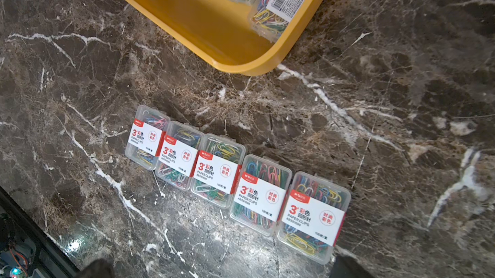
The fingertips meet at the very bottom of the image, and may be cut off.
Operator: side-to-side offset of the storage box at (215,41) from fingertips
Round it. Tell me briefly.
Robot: Just about 1 cm to the left.
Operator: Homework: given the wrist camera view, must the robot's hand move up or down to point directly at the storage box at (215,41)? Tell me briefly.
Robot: Should be up.
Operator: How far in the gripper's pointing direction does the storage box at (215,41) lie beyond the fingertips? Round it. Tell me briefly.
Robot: Something like 24 cm.
